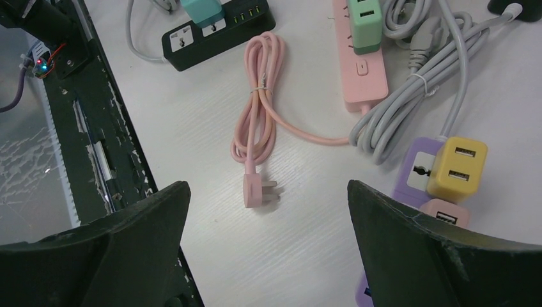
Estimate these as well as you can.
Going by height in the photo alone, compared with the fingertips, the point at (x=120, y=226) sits lower.
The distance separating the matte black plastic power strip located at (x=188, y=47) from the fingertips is 0.293 m.
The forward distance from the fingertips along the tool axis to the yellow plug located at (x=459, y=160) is 0.038 m.
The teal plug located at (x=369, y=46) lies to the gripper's right.
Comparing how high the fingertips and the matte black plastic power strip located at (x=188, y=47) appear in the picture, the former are lower.
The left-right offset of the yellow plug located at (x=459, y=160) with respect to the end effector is 0.136 m to the right.
